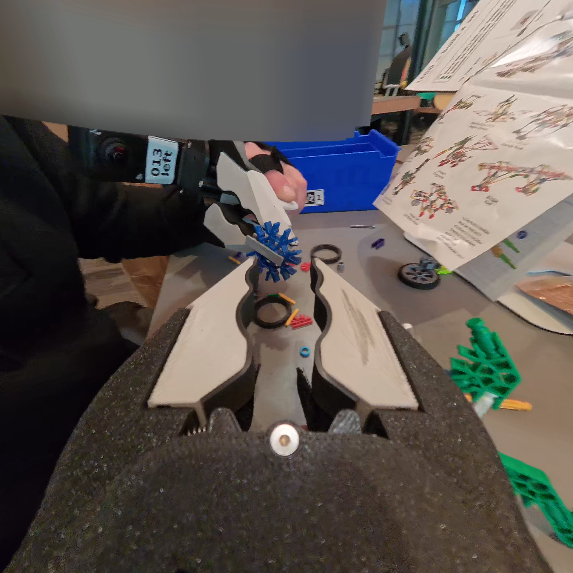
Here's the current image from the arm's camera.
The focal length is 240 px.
Input: For this image, determine the depth of the spot at pixel (519, 344). [centimeters] Tell me briefly.
Output: Close to 21.4 cm.
Input: Compute the depth of the spot at pixel (212, 317) in camera coordinates. [centimeters] Tell me briefly.
Output: Roughly 9.0 cm from the viewpoint.
Input: camera to the spot at pixel (259, 333) longer than camera to the spot at pixel (199, 324)?
Output: Yep.
Input: Which is nearer in depth, the spot at pixel (526, 49) or the spot at pixel (454, 63)? Tell me briefly.
Output: The spot at pixel (526, 49) is closer to the camera.
Input: Estimate the camera's range to the spot at pixel (63, 414). [centimeters] Tell me briefly.
Output: 21.0 cm or so.
